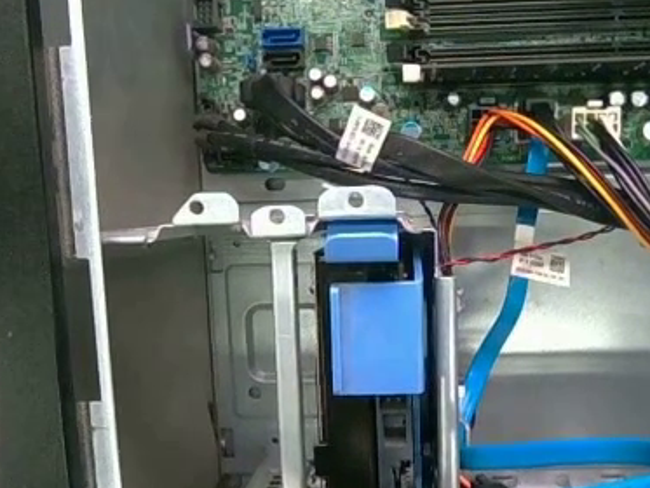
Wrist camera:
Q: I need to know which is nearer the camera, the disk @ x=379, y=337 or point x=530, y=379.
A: disk @ x=379, y=337
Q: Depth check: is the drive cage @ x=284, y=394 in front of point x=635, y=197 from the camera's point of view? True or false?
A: True
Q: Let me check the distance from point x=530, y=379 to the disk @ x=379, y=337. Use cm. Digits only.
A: 18
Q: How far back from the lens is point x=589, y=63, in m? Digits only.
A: 0.26
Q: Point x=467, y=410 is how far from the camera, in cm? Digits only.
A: 25
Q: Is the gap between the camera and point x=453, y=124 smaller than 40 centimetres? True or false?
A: True
